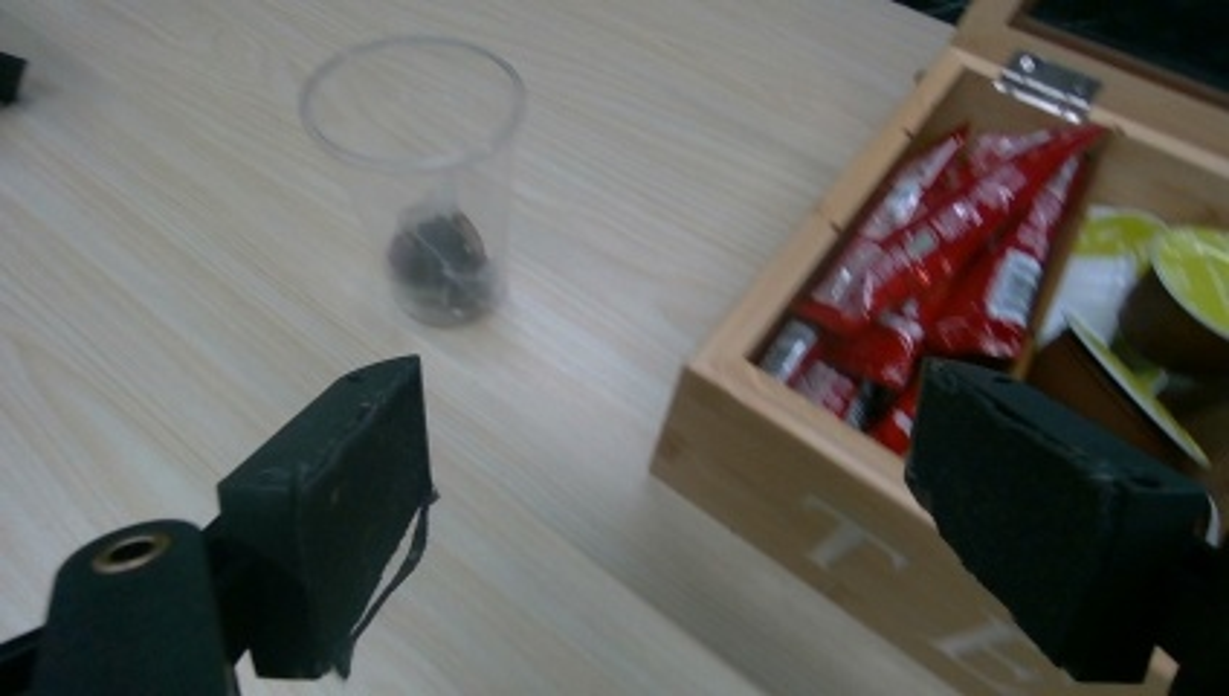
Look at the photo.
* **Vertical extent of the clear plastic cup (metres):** 0.09
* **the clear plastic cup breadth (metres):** 0.06
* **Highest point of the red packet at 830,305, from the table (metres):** 0.08
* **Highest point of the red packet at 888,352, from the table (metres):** 0.07
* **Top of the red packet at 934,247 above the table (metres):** 0.09
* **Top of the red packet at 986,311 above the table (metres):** 0.08
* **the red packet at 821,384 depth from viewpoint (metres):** 0.21
